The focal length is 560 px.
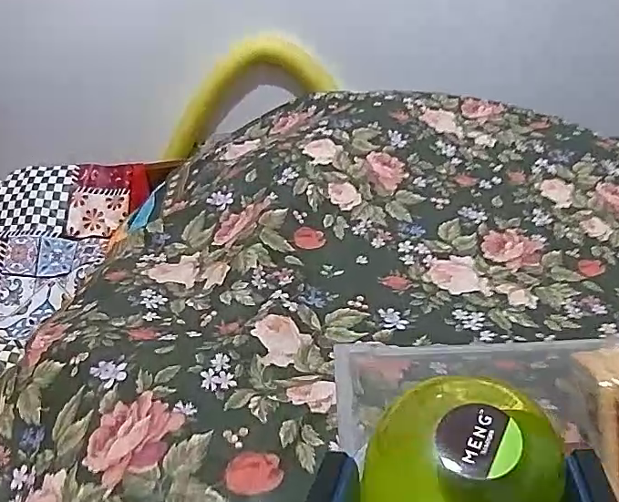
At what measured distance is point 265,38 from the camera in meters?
1.383

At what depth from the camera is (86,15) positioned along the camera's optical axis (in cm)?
131.4

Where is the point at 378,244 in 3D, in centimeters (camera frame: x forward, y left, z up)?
(49.4, -6.1, 0.6)

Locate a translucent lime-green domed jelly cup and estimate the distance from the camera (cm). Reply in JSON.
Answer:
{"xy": [462, 490], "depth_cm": 9.0}

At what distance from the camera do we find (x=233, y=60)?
1397 mm

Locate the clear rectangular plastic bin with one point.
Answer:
(363, 391)

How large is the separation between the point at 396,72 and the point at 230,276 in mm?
1155

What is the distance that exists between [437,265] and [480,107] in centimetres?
32.9

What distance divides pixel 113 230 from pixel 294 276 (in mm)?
540

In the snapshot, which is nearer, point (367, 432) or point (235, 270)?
point (367, 432)

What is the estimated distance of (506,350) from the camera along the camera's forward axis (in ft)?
0.716

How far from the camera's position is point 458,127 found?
661 millimetres

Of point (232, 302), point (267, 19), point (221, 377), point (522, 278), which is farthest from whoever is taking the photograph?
point (267, 19)

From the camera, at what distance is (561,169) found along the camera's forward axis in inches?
23.46

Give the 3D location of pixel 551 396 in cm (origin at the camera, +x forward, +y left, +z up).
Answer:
(22.0, -10.4, -6.3)

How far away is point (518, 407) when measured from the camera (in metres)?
0.103

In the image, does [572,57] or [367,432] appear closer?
[367,432]

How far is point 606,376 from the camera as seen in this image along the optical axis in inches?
6.78

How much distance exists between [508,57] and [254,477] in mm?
1446
